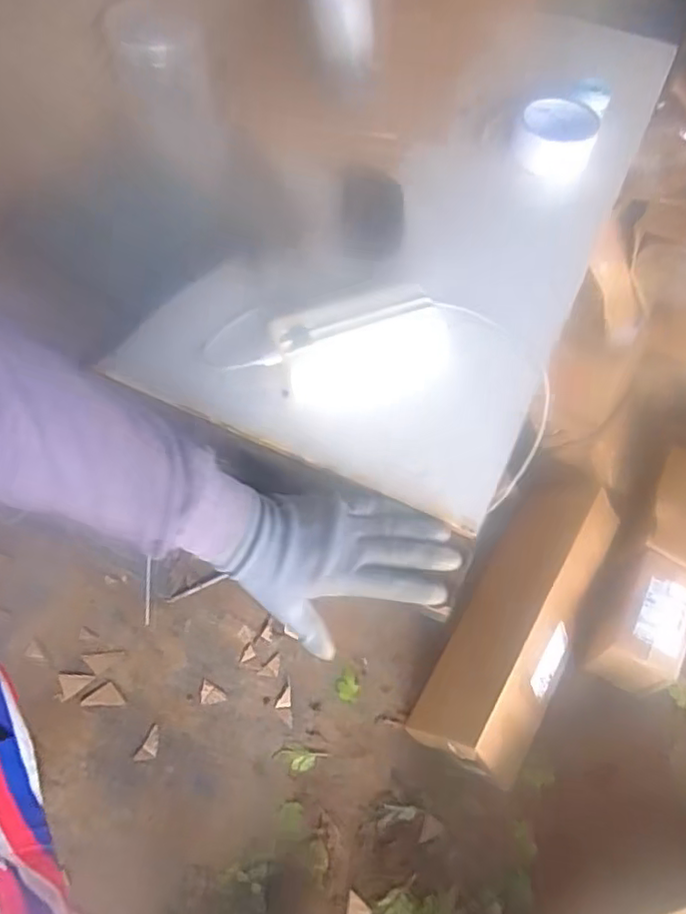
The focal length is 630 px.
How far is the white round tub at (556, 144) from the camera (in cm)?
74.1
